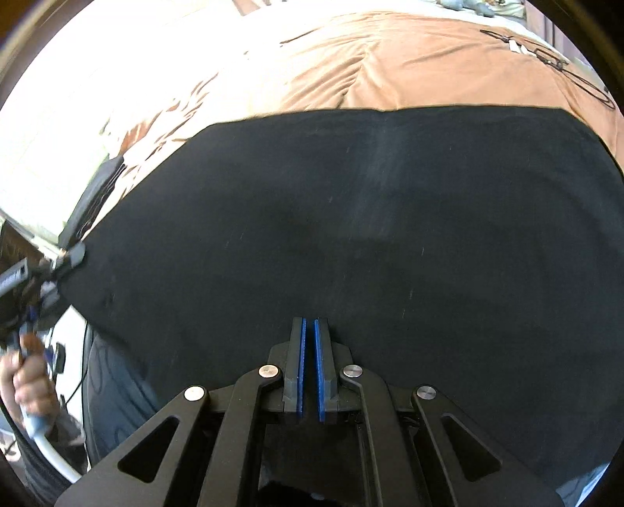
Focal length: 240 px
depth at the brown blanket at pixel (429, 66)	26.6 cm
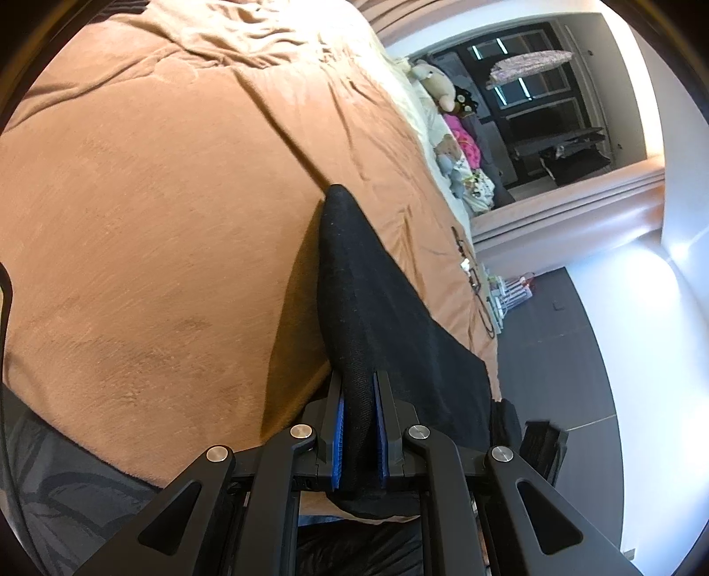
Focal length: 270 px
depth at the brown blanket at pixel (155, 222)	12.2 cm
